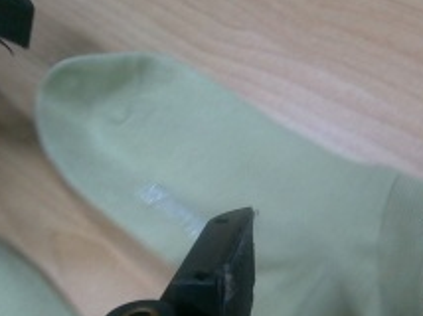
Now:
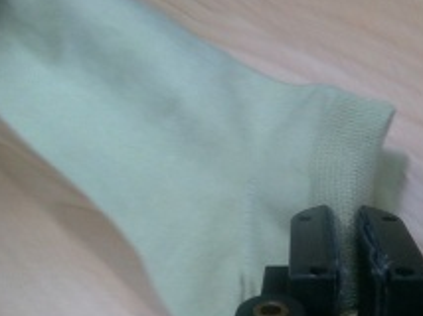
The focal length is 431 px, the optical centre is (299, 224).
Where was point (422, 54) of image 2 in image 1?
out of view
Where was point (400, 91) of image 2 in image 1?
out of view
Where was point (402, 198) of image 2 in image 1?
out of view
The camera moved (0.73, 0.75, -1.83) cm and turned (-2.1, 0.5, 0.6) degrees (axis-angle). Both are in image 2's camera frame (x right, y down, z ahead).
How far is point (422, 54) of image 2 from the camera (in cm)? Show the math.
Match in image 1: out of view, so can't triangulate
Estimated depth ≈ 19.9 cm
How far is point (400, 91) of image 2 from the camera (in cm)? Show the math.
Match in image 1: out of view, so can't triangulate
Estimated depth ≈ 19.3 cm
